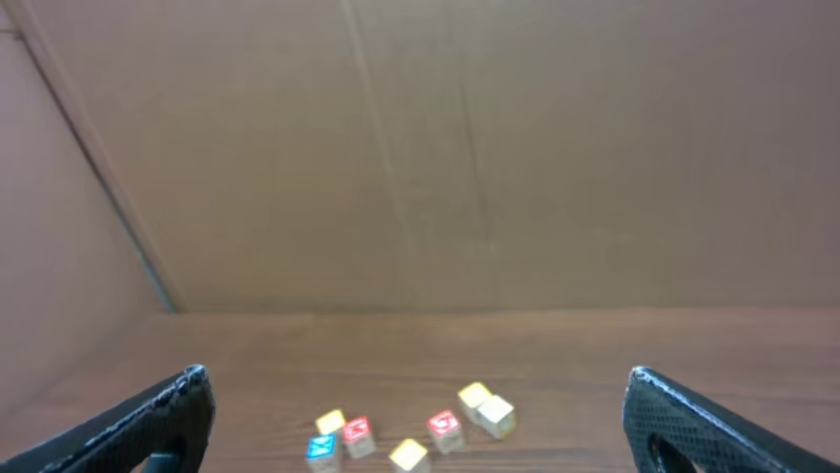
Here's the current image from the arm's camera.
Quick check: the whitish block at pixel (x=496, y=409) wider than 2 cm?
Yes.
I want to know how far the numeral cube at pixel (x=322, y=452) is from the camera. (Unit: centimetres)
Roughly 49.7 cm.
